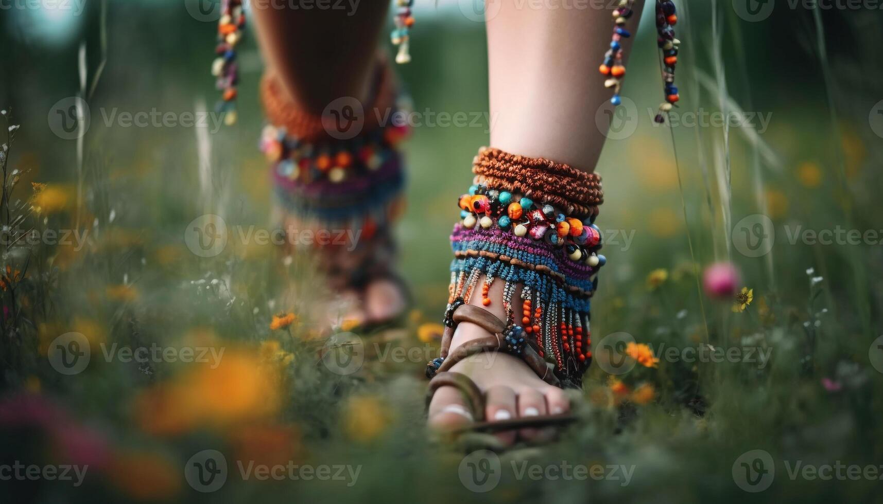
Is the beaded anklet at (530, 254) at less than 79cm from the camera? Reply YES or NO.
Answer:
YES.
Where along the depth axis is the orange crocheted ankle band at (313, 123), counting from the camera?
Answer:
77.1cm.
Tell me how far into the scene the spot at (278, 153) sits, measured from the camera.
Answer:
80.0cm.
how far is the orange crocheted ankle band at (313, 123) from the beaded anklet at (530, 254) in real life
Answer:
35.0cm.
